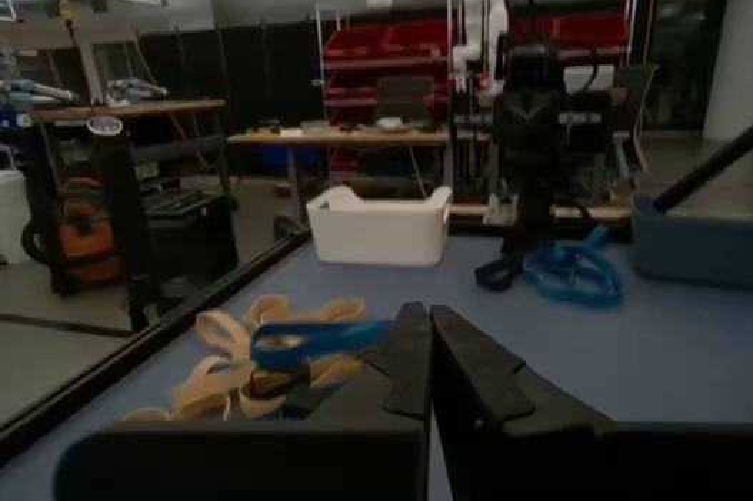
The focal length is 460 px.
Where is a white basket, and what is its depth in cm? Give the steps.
Location: (383, 231)
Edges: (311, 225), (447, 227)
Size in pixels = sqrt((447 - 311)^2 + (227 - 225)^2) = 136 px
Actual size ≈ 18.9 cm
Depth = focal length * actual size / size in pixels = 460 * 18.9 / 136 = 63.9 cm
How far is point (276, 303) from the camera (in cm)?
53.8
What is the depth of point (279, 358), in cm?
37.7
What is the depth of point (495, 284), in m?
0.555
